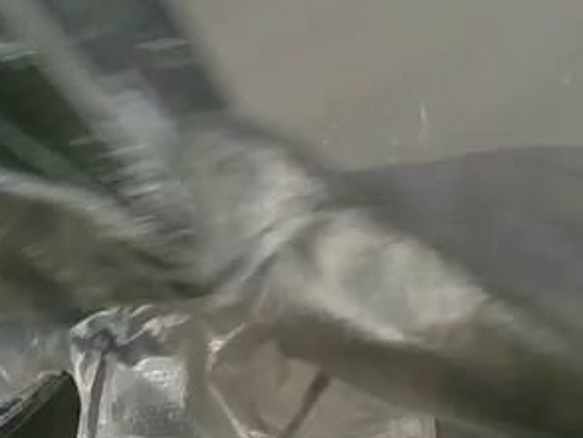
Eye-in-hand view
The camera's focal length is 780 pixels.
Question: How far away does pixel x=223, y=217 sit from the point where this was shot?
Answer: I'd estimate 95 mm.

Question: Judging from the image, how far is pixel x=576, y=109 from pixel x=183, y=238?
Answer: roughly 437 mm

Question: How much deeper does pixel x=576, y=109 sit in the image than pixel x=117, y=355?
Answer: Looks like 363 mm.

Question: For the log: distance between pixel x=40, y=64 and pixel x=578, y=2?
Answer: It's about 485 mm.

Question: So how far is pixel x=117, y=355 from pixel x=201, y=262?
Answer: 35 mm or so.

